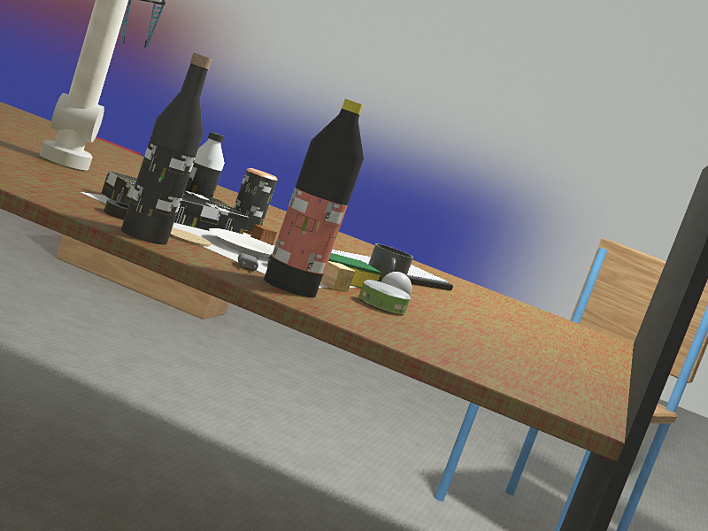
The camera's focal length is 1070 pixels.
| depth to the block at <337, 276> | 1.82 m. |
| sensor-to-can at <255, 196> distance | 2.12 m. |
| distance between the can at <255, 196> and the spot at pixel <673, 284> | 0.82 m. |
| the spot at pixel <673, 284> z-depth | 1.79 m. |
